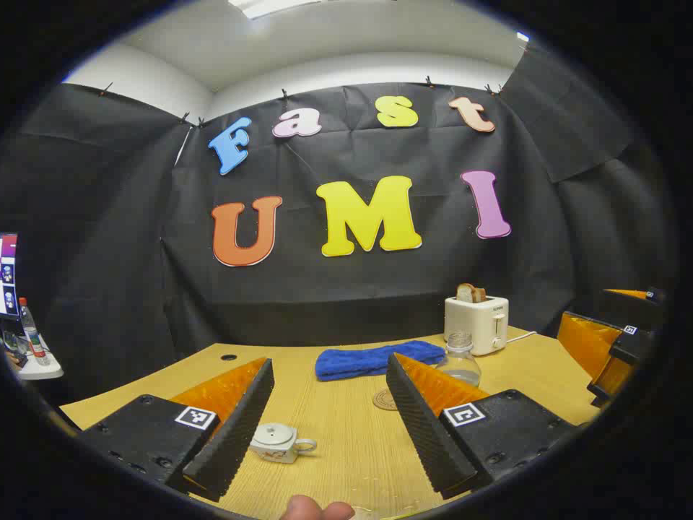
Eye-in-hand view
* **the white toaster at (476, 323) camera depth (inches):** 18.2
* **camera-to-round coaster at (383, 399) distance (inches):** 13.7
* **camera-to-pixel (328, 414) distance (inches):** 12.4
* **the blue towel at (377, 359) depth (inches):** 19.6
